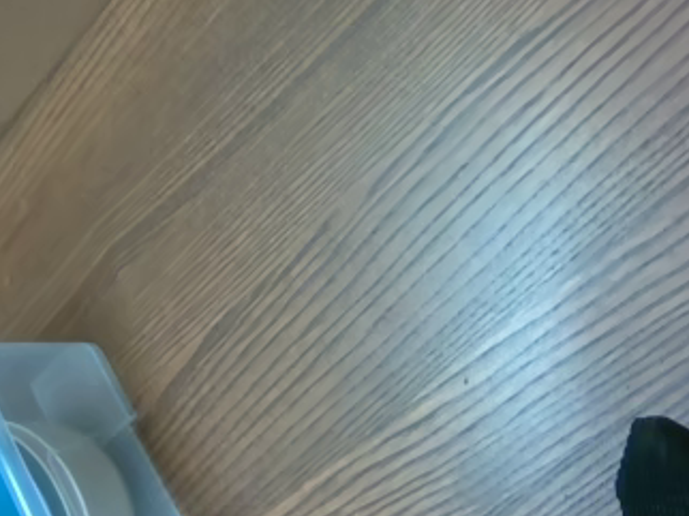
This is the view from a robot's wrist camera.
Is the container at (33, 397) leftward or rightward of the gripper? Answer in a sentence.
Relative to my fingers, the container at (33, 397) is on my left.
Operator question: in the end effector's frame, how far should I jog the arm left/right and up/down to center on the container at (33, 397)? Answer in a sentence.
To line the gripper up with the container at (33, 397) in its own frame, it should move 17.7cm left and 25.6cm down.
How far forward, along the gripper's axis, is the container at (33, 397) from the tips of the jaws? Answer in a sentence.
Counting only the direction the gripper points, the container at (33, 397) is ahead of the jaw tips by 31.5cm.
